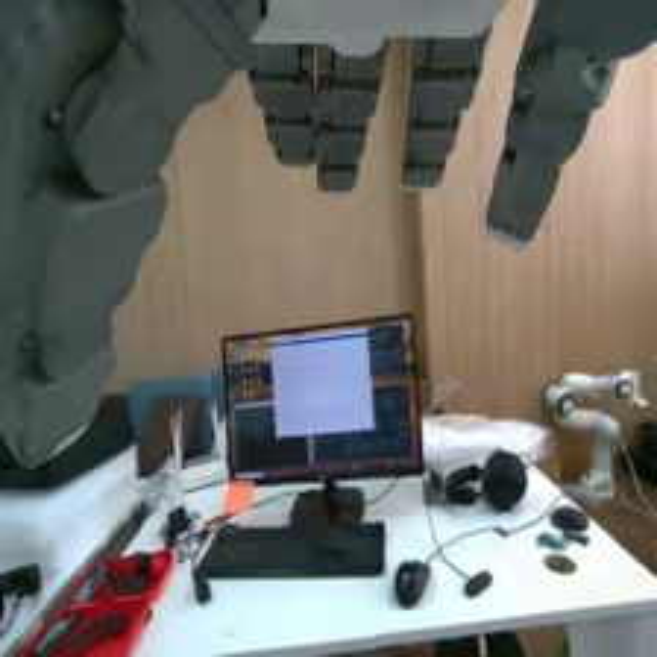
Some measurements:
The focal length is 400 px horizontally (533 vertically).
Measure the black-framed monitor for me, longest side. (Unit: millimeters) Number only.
525
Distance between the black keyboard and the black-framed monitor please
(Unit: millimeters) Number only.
299
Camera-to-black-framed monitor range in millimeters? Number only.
1090
